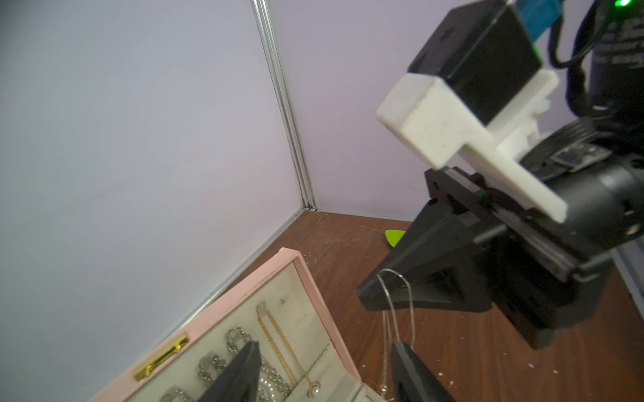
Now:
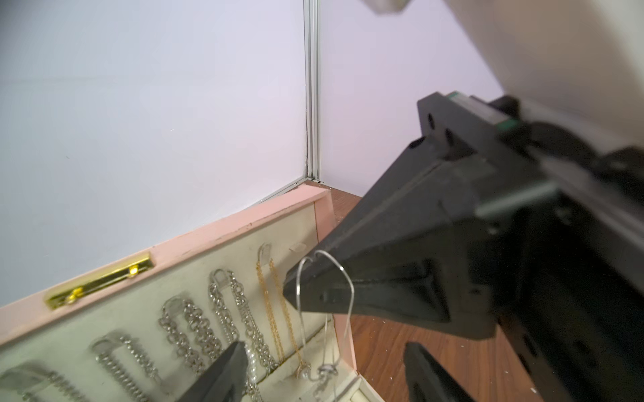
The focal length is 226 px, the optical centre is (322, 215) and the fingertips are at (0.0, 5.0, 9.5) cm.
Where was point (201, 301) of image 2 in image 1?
[223, 354]
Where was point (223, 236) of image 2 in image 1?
[231, 306]
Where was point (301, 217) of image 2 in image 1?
[285, 274]
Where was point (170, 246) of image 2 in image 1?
[196, 323]
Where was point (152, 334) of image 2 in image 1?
[195, 384]
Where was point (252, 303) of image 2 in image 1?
[263, 345]
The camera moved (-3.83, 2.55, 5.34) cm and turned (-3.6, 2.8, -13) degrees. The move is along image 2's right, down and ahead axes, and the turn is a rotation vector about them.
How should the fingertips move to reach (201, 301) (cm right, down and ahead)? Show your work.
Match in image 1: (223, 354)
Lens distortion: small, but non-square pixels can throw off triangulation
Depth by eye ≈ 12.8 cm
Right of the camera ≈ -6.9 cm
Down from the camera ≈ 4.5 cm
From the fingertips = (right, down, depth) - fingertips = (-6.9, 4.5, 12.8) - (0.0, 5.0, 9.5) = (-6.9, -0.5, 3.3) cm
Between the fingers? no
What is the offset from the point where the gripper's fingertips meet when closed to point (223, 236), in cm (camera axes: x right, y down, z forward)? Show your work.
Match in image 1: (231, 306)
Lens distortion: small, but non-square pixels can throw off triangulation
Depth by eye ≈ 11.8 cm
Right of the camera = (x - centre x) * depth / focal length = (223 - 322) * 11.8 / 226 = -5.2 cm
Down from the camera = (y - centre y) * depth / focal length = (236 - 215) * 11.8 / 226 = 1.1 cm
From the fingertips = (right, down, depth) - fingertips = (-5.2, 1.1, 11.8) - (0.0, 5.0, 9.5) = (-5.2, -3.9, 2.3) cm
Between the fingers? no
